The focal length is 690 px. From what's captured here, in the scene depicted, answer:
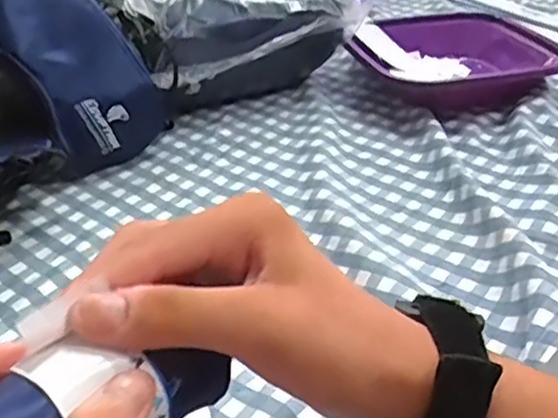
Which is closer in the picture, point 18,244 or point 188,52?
point 18,244

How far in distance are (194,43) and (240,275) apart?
39.0 cm

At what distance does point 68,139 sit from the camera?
543 mm

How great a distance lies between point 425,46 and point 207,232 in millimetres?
559

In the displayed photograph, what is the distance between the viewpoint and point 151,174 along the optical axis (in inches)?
22.09

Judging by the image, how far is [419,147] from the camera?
56.0 cm

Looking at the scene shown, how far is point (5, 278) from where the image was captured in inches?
17.93

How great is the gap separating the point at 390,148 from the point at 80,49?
257 mm

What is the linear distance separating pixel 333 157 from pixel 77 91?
203 mm

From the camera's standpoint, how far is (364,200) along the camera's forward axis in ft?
1.64

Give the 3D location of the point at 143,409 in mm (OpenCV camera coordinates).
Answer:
(-42, 62, 209)

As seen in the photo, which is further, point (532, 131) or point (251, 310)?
point (532, 131)

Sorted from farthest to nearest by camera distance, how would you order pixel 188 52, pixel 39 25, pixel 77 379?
pixel 188 52 > pixel 39 25 > pixel 77 379

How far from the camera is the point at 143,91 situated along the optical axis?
22.11 inches

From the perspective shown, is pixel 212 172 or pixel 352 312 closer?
pixel 352 312

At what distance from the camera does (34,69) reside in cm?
53.0

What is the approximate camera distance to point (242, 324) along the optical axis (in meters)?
0.22

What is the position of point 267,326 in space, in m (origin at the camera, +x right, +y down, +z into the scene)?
(-0.004, 0.038, 0.219)

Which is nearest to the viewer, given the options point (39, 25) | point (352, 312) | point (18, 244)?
point (352, 312)

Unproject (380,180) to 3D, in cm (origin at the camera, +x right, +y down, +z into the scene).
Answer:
(7.8, -2.1, 52.6)

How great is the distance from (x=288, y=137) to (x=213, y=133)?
2.66 inches

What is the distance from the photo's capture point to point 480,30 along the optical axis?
0.72 metres

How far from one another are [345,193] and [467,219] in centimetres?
9.1
